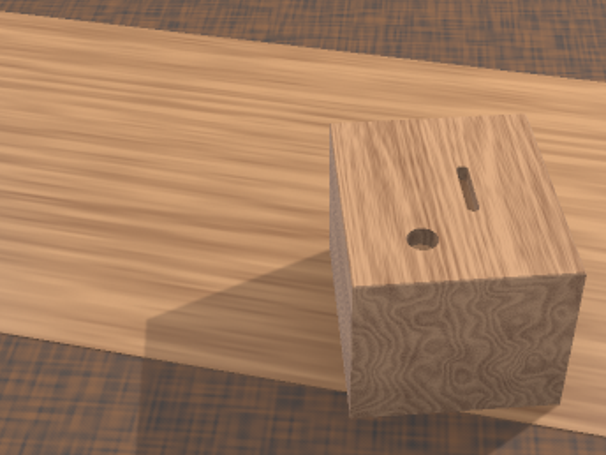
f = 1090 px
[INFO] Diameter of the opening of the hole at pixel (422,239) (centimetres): 1.0
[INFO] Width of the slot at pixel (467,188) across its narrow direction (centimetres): 0.4
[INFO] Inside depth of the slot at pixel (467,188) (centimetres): 0.6
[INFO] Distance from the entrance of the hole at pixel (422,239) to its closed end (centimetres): 0.7
